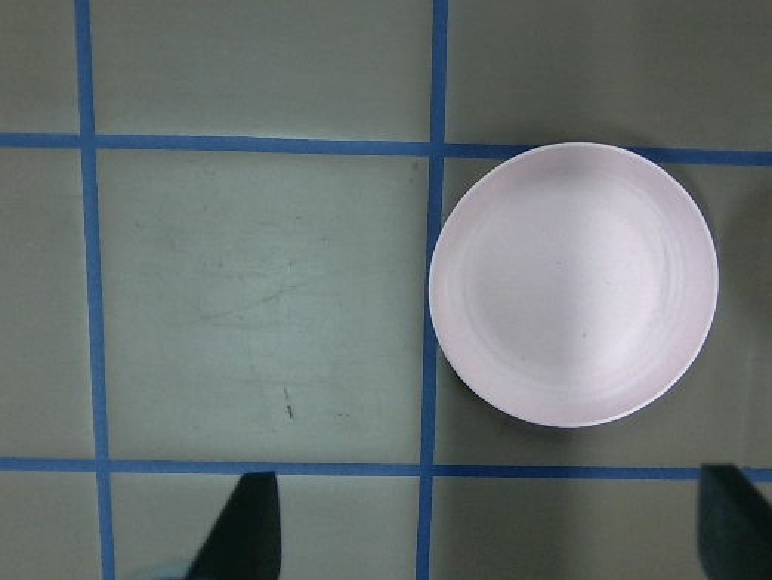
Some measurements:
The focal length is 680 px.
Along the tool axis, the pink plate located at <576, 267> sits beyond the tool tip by 33.4 centimetres.
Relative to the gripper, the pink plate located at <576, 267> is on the right.
